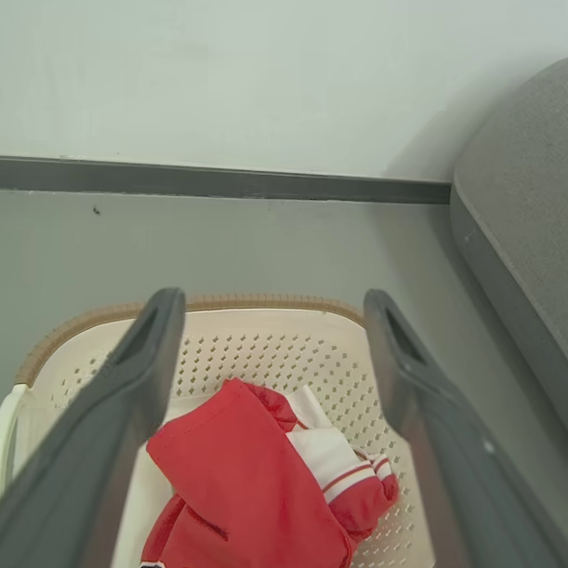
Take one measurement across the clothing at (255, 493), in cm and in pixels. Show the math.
Physical size: about 17.7 cm
Endpoints: (175, 488), (393, 502)
Apparent size = sqrt((393 - 175)^2 + (502 - 488)^2) = 218 px
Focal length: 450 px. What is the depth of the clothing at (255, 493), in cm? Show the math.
Distance = focal length * physical size / apparent size = 450 * 17.7 / 218 = 36.5 cm
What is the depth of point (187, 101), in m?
0.53
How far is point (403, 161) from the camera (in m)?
0.69
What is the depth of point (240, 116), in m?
0.56
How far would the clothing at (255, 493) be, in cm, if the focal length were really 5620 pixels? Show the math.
Distance = focal length * physical size / apparent size = 5620 * 17.7 / 218 = 456.3 cm
